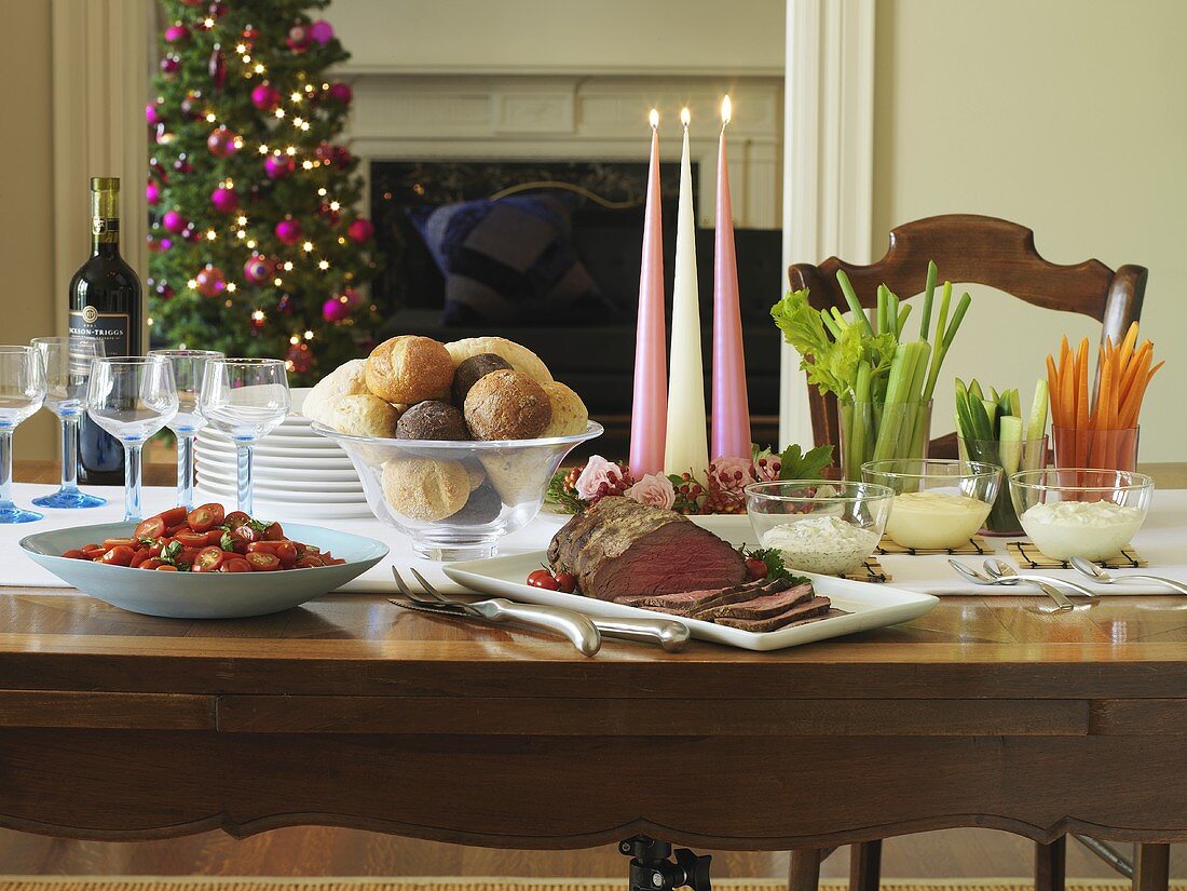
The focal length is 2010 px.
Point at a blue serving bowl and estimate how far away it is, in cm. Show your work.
Location: (202, 583)
Opposite edges: (21, 544), (377, 562)
Size in the image = sqrt((377 - 21)^2 + (562 - 544)^2) = 356 px
Physical size ≈ 26.5 cm
Distance = focal length * physical size / size in the image = 2010 * 26.5 / 356 = 149.6 cm
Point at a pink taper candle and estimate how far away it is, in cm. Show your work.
Location: (652, 333)
Opposite edges: (649, 472), (655, 111)
Size in the image = sqrt((655 - 649)^2 + (472 - 111)^2) = 361 px
Physical size ≈ 32.3 cm
Distance = focal length * physical size / size in the image = 2010 * 32.3 / 361 = 179.8 cm
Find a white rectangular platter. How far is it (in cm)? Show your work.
Location: (841, 594)
Opposite edges: (446, 572), (929, 608)
Size in the image = sqrt((929 - 446)^2 + (608 - 572)^2) = 484 px
Physical size ≈ 36.9 cm
Distance = focal length * physical size / size in the image = 2010 * 36.9 / 484 = 153.2 cm
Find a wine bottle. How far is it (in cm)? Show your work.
Location: (106, 321)
Opposite edges: (101, 485), (106, 176)
Size in the image = sqrt((106 - 101)^2 + (485 - 176)^2) = 309 px
Physical size ≈ 31.2 cm
Distance = focal length * physical size / size in the image = 2010 * 31.2 / 309 = 203.0 cm
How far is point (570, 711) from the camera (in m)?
1.41
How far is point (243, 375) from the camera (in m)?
1.70
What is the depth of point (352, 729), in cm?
141.4
